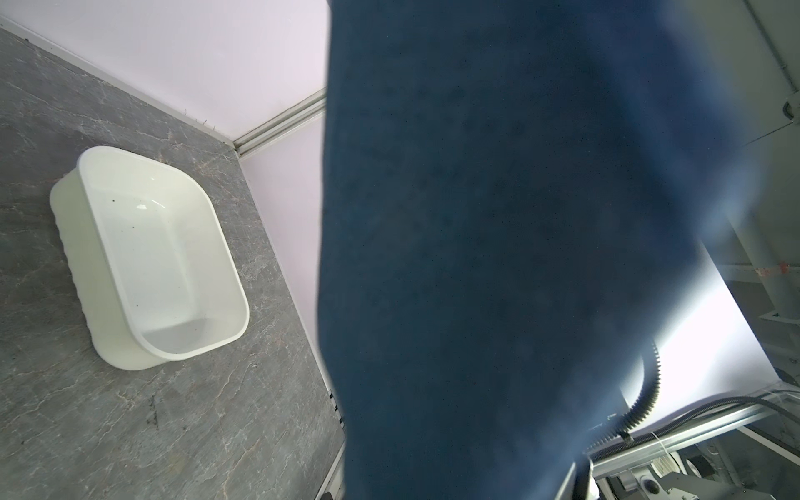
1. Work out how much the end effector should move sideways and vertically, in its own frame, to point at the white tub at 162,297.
319 mm to the left, then 138 mm down.
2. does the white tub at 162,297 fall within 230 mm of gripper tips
No.
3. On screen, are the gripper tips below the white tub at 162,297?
Yes.
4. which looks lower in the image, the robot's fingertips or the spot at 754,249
The robot's fingertips.
